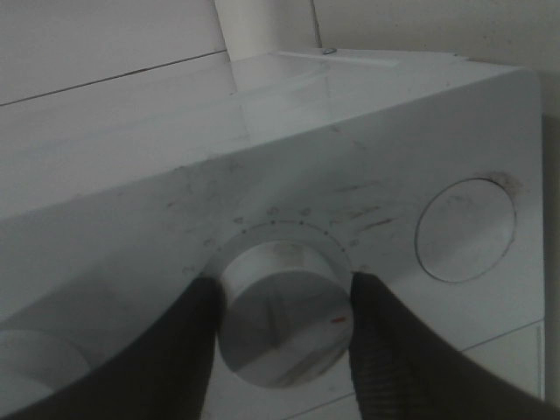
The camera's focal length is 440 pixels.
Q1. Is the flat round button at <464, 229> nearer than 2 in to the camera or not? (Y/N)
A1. N

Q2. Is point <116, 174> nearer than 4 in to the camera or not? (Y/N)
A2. N

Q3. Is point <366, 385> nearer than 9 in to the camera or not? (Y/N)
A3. Y

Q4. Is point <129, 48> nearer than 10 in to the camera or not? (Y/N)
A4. N

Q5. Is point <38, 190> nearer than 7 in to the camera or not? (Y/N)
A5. Y

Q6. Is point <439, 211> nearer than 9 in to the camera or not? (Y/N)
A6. Y

